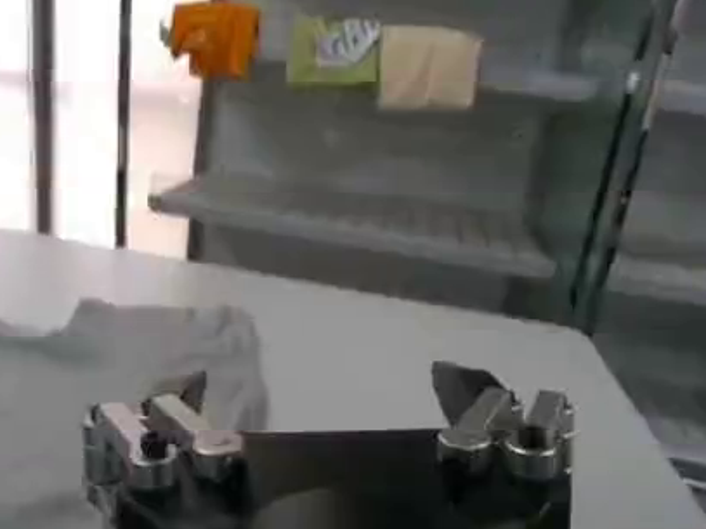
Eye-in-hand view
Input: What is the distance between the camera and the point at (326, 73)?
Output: 1150 millimeters.
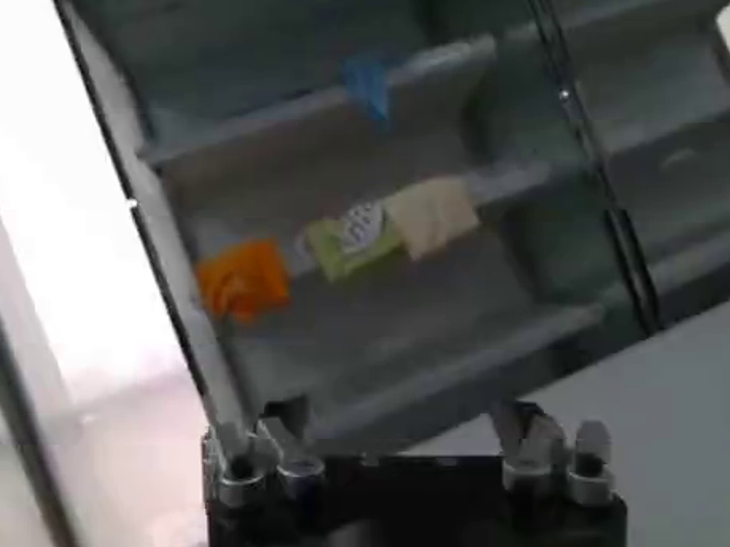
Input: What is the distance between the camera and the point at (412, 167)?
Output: 1602 millimeters.
